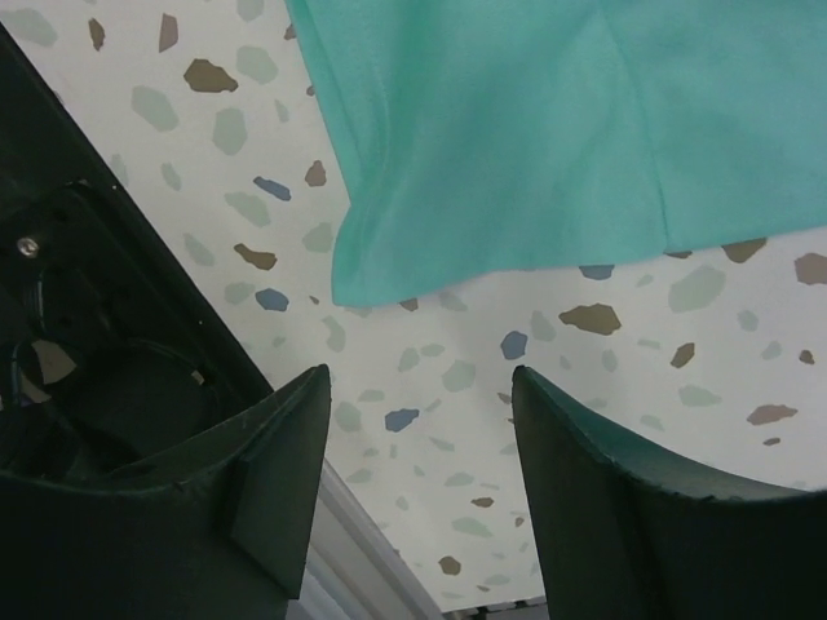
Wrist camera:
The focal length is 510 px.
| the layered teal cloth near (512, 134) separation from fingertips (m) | 0.101 |
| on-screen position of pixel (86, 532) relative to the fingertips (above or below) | below |
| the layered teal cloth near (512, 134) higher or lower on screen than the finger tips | higher |
